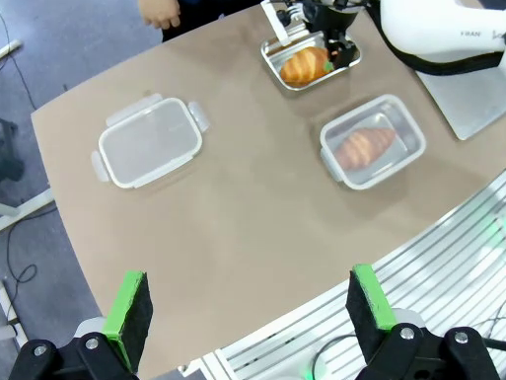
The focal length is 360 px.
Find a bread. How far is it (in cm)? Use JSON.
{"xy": [364, 147], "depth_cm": 62.8}
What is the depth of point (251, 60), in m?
0.713
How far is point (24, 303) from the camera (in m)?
1.406
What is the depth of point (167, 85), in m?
0.695
